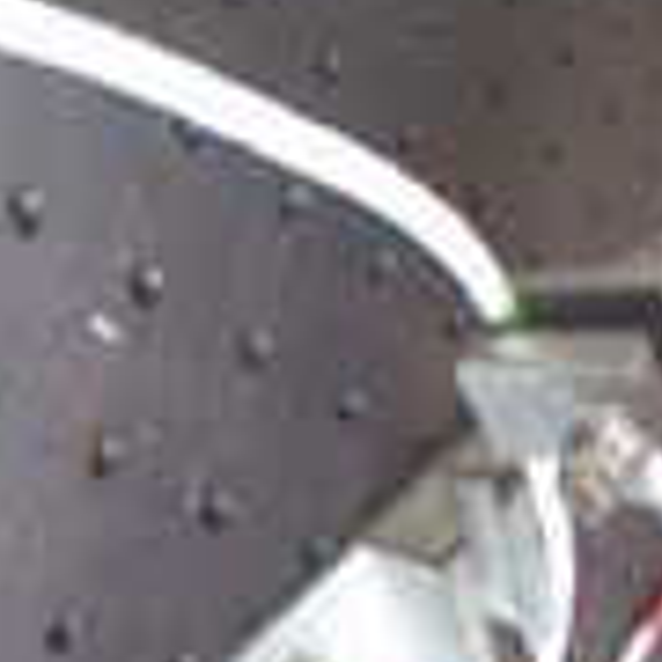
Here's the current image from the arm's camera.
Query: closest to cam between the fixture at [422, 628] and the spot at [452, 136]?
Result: It looks like the fixture at [422, 628] is nearer.
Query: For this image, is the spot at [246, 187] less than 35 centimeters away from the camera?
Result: yes
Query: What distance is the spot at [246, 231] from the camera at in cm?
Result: The spot at [246, 231] sits about 15.0 centimeters away.
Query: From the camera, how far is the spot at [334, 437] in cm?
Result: Approximately 16.1 centimeters.
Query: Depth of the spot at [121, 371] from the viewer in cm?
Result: Its depth is about 13.4 centimeters.
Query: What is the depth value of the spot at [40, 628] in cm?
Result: 12.3 centimeters.
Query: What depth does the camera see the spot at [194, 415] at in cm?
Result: Roughly 14.2 centimeters from the viewpoint.
